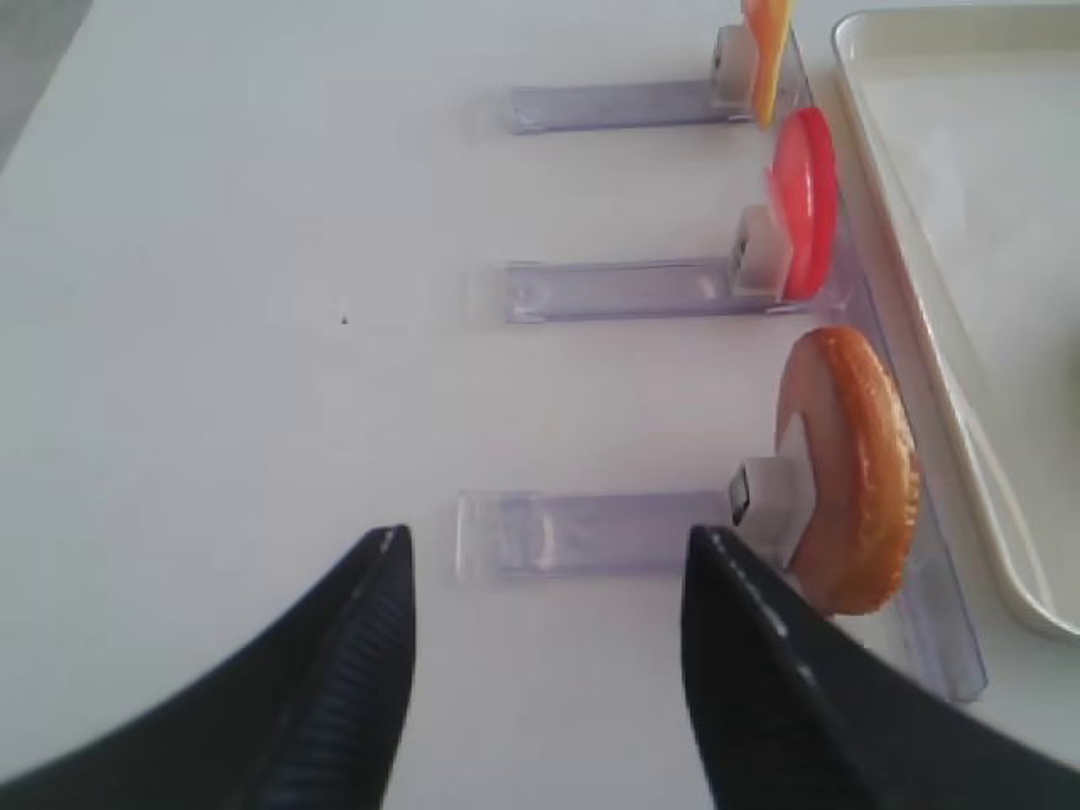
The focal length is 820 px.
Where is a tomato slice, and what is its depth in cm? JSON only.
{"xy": [807, 203], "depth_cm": 33.8}
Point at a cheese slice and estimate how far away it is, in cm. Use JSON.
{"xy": [768, 32], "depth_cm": 41.0}
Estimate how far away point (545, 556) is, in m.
0.327
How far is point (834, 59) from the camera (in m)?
0.489
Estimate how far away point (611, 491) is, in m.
0.342
